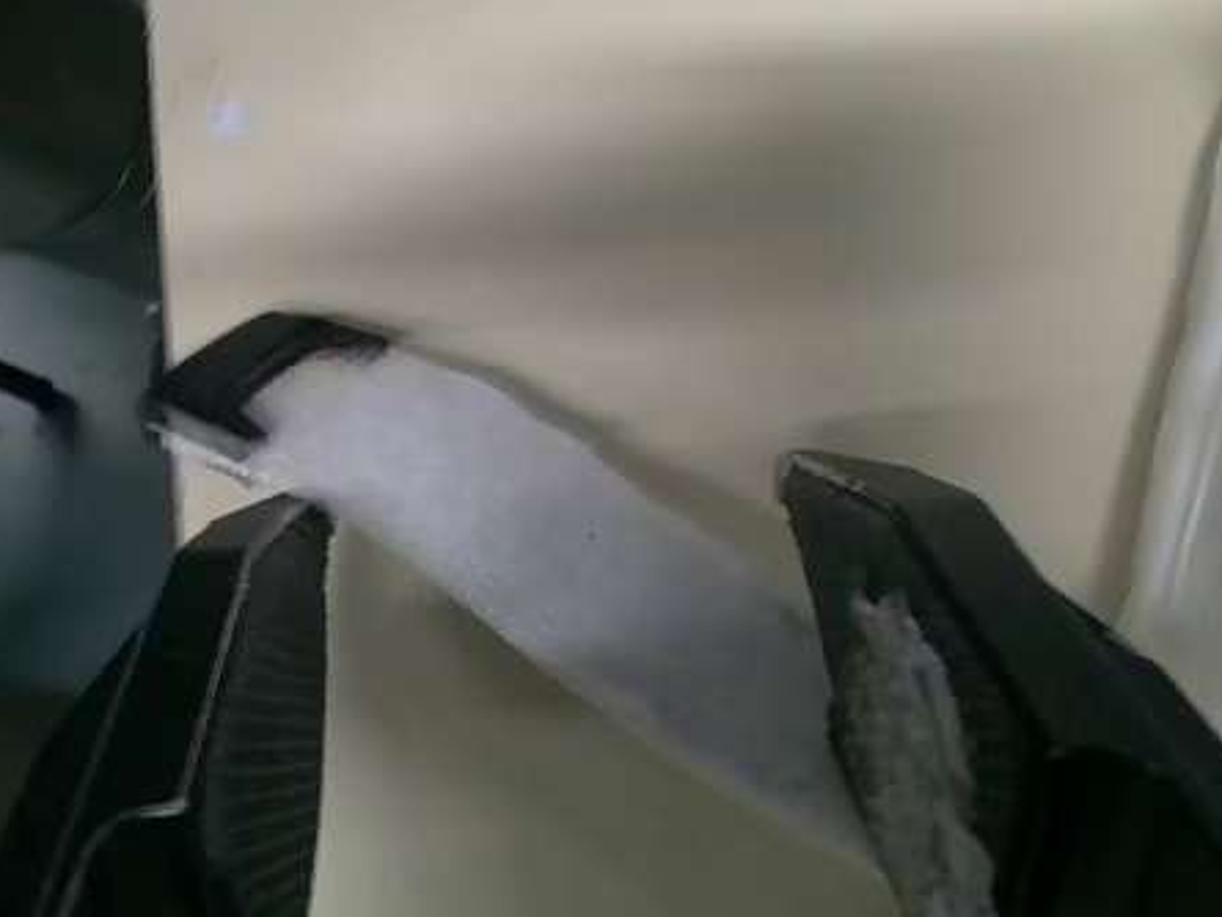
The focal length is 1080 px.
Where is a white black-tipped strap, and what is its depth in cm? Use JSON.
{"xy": [527, 552], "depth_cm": 10.4}
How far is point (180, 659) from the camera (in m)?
0.071
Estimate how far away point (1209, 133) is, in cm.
12.1
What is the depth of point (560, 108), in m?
0.123
